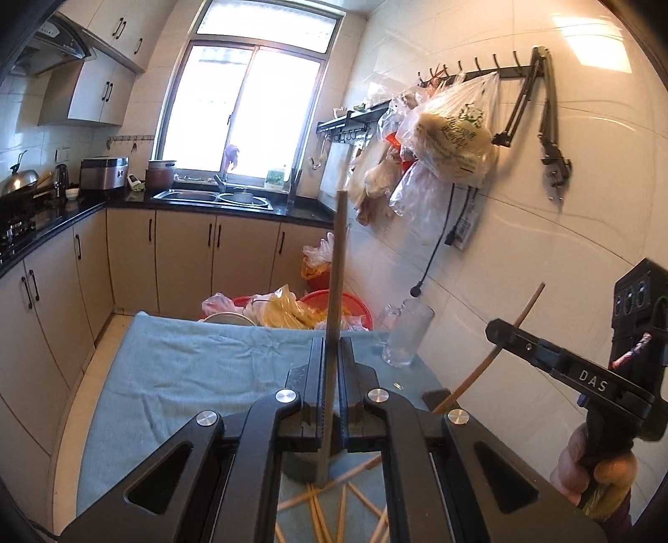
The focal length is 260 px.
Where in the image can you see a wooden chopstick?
(337, 267)

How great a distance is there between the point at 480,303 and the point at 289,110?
184.2 centimetres

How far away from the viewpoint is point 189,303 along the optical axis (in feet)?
4.680

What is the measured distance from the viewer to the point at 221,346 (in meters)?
0.479

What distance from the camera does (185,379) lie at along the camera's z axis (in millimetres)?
373

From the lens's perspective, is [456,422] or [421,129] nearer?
[456,422]

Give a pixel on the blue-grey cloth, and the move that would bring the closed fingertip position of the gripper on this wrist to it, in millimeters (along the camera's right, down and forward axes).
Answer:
(180, 372), offset (-272, 134, 250)

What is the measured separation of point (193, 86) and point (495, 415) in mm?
2439

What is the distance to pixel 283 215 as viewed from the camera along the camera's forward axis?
4.550ft

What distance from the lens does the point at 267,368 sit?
18.34 inches

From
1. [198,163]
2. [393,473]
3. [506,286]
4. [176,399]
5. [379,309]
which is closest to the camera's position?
[393,473]

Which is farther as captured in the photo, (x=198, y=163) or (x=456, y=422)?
(x=198, y=163)

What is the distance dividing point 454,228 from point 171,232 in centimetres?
135.4

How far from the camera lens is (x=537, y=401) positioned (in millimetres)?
379

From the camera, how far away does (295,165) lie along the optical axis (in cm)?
178.3

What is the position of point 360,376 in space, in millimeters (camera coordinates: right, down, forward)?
(10, 36, 89)

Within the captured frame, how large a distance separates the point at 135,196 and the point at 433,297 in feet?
5.420

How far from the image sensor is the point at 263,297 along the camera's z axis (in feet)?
3.084

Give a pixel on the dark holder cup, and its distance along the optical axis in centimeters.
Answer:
(301, 468), 25.1 centimeters

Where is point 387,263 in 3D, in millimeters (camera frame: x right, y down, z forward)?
(219, -59, 1003)
